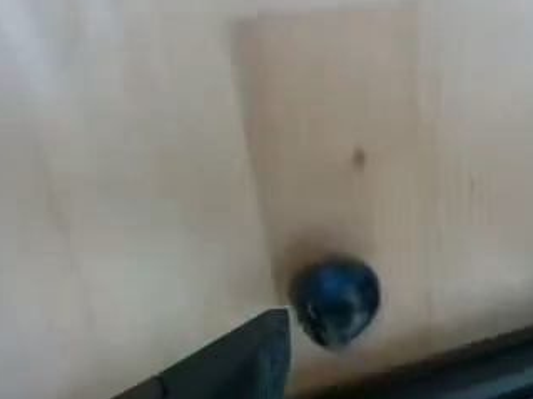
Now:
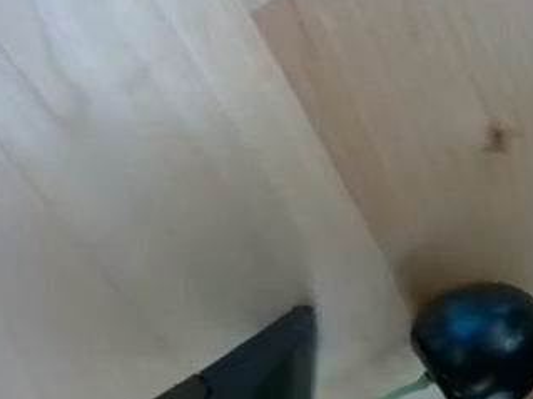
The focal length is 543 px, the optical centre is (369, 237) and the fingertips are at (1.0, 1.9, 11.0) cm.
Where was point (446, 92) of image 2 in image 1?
[337, 121]
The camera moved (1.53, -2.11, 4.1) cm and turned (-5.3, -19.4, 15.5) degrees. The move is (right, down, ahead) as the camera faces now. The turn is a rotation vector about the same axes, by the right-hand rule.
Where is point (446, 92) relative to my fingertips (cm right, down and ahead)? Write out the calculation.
Match in image 1: (337, 121)
Lens distortion: small
With the camera's turn undone = (337, 121) rotated by (5.3, 19.4, -15.5) degrees = (485, 51)
Disparity in y = 51 − 92 = -41 px
Pixels from centre = 51 − 237 = -186 px
Depth = (focal length × move down − pixels from centre × move ahead) ÷ disparity = (543 × (-2.11) − (-186) × 4.1) ÷ (-41) = (-1145.73 − (-762.6)) ÷ (-41) = -383.13 ÷ (-41) = 9.3 cm
Right of the camera = (x − centre x) × depth ÷ focal length = (446 − 369) × 9.3 ÷ 543 = 1.3 cm
Down from the camera = (y − centre y) × depth ÷ focal length = (92 − 237) × 9.3 ÷ 543 = -2.5 cm
Offset = (right, down, depth) − fingertips = (1.3, -2.5, 9.3) − (1.0, 1.9, 11.0) = (0.3, -4.4, -1.7) cm
Between the fingers? no
